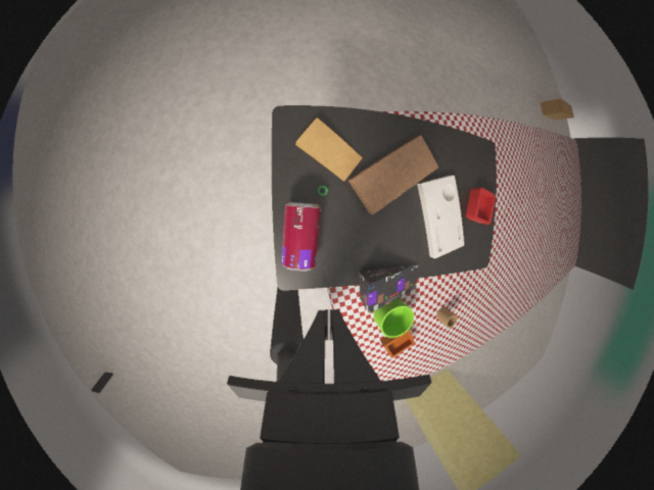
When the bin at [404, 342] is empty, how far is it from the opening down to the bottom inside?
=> 0.8 inches.
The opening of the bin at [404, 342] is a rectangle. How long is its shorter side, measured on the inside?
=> 1.9 inches.
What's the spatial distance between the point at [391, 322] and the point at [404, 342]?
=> 3.6 inches.
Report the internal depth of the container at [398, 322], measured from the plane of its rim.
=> 2.0 inches.
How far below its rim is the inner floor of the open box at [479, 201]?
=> 1.1 inches.
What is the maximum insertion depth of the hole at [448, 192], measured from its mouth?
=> 0.6 inches.
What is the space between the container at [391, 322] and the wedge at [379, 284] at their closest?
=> 0.4 inches.
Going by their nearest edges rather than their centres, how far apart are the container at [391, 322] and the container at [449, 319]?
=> 4.7 inches.
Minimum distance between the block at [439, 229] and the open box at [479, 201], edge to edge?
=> 1.6 inches.
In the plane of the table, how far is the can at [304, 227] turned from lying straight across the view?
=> 84 degrees.
